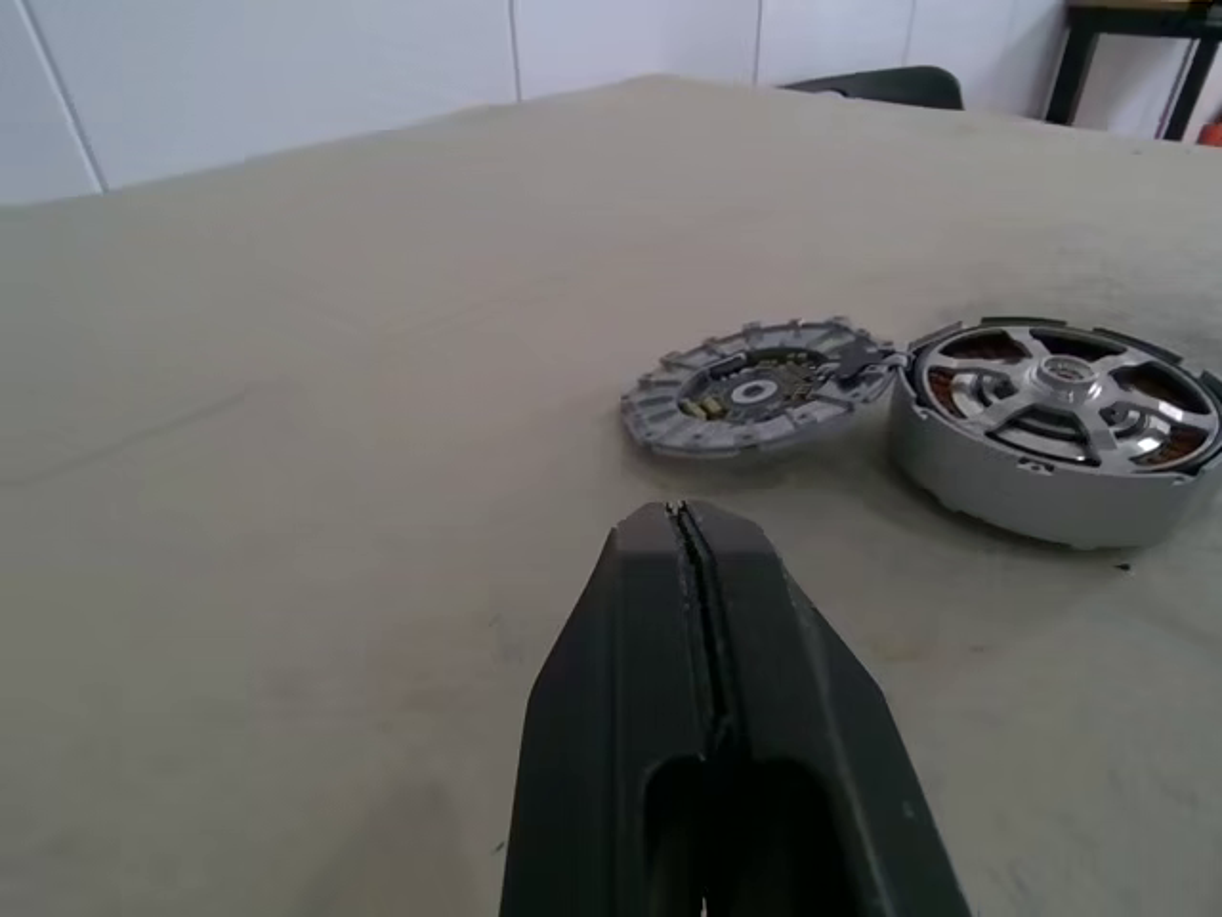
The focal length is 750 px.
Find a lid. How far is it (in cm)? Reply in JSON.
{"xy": [766, 386], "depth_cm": 25.1}
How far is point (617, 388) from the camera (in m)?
0.273
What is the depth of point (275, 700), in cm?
16.9
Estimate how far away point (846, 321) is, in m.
0.262
